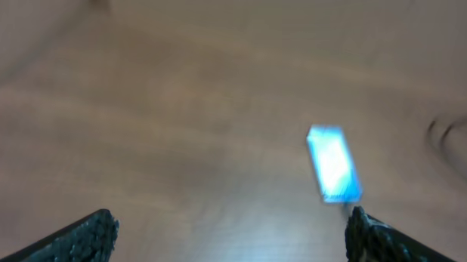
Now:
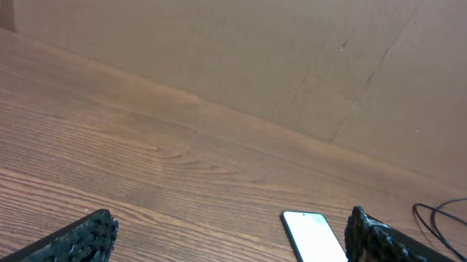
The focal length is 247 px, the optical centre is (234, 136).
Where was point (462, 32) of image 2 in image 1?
out of view
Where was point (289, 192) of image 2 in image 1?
[316, 121]
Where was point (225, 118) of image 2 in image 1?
[271, 62]
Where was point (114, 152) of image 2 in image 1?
[198, 103]
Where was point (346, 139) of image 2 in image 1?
[383, 66]
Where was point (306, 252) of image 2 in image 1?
[318, 159]
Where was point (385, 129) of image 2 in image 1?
[424, 54]
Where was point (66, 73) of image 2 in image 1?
[154, 44]
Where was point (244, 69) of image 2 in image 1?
[285, 15]
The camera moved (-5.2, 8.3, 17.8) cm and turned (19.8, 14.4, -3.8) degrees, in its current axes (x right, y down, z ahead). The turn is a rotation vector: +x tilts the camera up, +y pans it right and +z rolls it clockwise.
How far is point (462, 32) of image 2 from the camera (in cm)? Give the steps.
Same point in image 1: out of view, so can't triangulate
Depth ≈ 52.9 cm
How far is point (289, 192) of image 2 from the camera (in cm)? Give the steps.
Same point in image 1: (316, 121)
Lens distortion: small
Corrected for the turn = (316, 121) rotated by (-19.8, -14.4, 3.8) degrees = (251, 211)
Parallax in x = 251 - 289 = -38 px
Pixels from centre = 251 - 234 = 17 px
Depth = (focal length × move right - pixels from centre × move ahead) / parallax = (247 × (-5.2) - 17 × 17.8) / (-38) = (-1284.4 - 302.6) / (-38) = -1587 / (-38) = 41.8 cm
